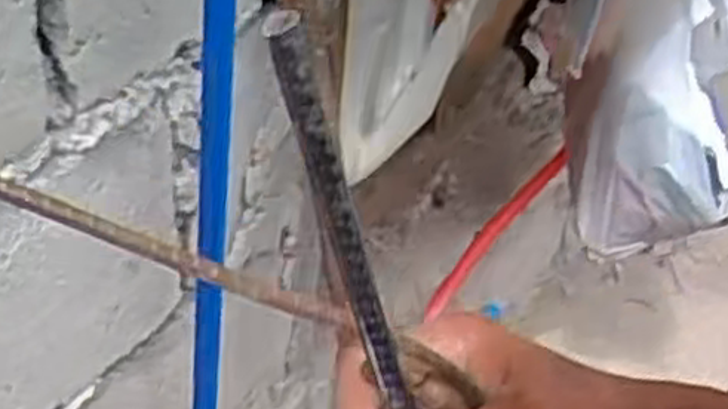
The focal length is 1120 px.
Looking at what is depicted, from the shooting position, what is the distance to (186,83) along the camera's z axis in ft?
2.53

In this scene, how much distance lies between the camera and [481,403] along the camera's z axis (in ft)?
1.28

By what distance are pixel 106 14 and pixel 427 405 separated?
36.9cm

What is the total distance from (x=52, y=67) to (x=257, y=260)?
1.130 ft

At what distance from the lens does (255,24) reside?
80.2 centimetres

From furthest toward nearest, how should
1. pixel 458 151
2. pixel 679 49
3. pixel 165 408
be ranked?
1. pixel 458 151
2. pixel 679 49
3. pixel 165 408

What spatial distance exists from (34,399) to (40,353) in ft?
0.12

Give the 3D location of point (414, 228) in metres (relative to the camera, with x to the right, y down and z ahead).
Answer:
(0.059, 0.029, 1.312)

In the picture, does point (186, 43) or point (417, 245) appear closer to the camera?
point (186, 43)

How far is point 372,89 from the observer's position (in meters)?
0.96

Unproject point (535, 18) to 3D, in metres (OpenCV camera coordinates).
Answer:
(0.241, -0.261, 1.586)

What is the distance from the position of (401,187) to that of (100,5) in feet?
2.45

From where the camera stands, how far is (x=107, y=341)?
2.685 feet

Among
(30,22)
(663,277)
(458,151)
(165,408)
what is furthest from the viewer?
(663,277)

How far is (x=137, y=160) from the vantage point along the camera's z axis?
0.76 metres

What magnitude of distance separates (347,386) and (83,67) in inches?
14.09

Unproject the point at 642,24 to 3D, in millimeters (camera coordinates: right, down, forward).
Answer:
(280, -181, 1139)

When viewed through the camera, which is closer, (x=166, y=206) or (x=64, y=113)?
(x=64, y=113)

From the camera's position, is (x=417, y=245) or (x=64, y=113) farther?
(x=417, y=245)

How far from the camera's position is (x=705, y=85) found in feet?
3.88

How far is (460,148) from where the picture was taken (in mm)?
1458

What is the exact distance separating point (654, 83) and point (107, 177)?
653mm

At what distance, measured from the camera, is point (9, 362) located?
2.403 ft
